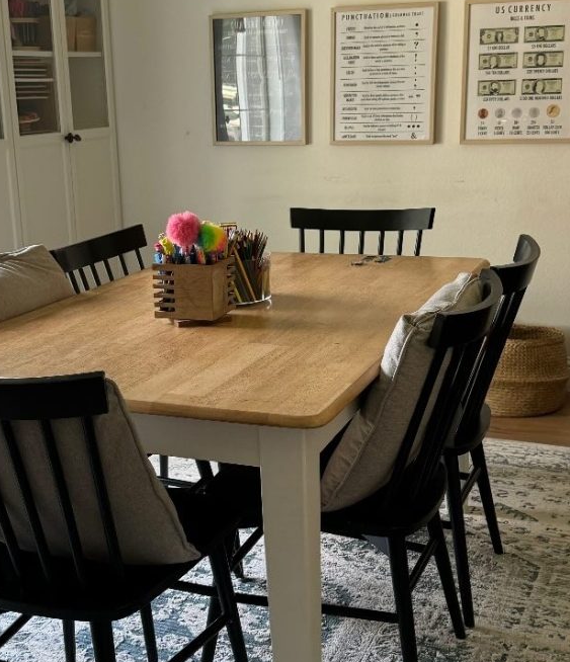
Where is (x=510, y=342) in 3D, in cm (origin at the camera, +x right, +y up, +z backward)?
(85, -4, -377)

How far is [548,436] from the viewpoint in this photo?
358cm

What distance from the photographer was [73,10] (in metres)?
4.20

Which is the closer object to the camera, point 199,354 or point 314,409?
point 314,409

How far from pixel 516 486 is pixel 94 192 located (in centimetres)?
230

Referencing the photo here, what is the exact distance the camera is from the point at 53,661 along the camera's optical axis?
2217 millimetres

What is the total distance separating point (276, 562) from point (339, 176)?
9.14ft

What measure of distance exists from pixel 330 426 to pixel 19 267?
3.39 feet

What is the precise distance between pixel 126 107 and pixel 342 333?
2.75 m

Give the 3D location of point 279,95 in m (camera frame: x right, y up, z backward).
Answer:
(-0.02, 1.02, -4.21)

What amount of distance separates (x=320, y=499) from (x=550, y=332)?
230 centimetres

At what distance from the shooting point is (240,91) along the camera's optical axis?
427 centimetres

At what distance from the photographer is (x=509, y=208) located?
4029 mm

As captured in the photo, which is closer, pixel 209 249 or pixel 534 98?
pixel 209 249

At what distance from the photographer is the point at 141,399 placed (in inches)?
65.6

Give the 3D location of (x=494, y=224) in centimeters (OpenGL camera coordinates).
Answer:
(85, 44, -407)

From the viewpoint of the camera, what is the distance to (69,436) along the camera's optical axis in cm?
146

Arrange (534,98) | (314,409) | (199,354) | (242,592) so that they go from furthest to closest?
(534,98), (242,592), (199,354), (314,409)

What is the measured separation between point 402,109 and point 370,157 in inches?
9.5

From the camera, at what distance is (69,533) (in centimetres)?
152

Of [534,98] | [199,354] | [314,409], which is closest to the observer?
[314,409]

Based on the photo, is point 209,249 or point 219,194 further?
point 219,194

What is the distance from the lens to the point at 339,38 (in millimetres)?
4061
